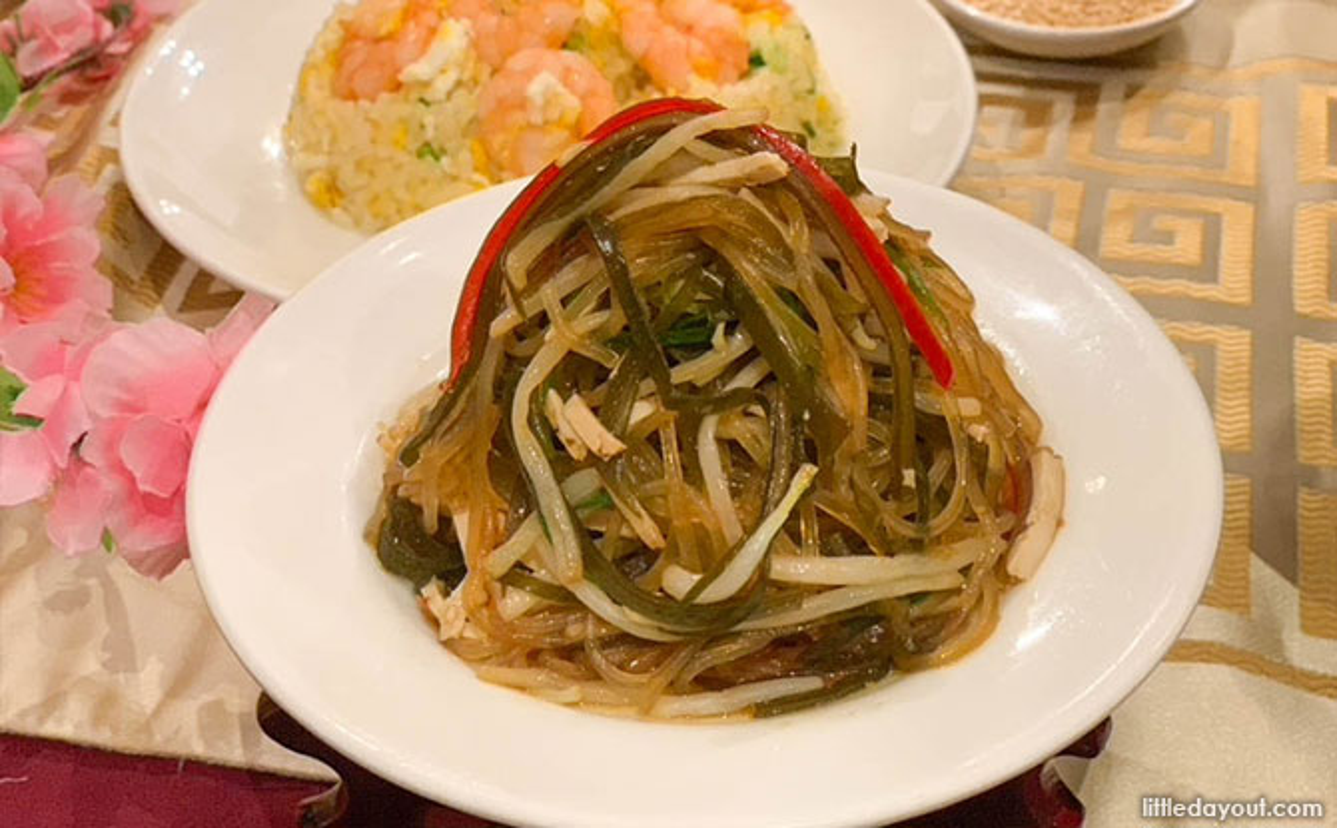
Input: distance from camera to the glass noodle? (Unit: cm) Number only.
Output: 42
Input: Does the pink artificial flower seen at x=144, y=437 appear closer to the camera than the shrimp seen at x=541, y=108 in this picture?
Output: Yes.
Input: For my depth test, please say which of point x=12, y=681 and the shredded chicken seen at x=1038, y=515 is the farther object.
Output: point x=12, y=681
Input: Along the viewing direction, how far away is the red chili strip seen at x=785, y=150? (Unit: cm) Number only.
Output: 43
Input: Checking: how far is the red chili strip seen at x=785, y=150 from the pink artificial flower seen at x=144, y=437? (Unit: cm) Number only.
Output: 17
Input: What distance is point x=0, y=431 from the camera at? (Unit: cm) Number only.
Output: 50
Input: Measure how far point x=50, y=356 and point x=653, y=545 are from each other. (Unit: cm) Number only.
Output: 18
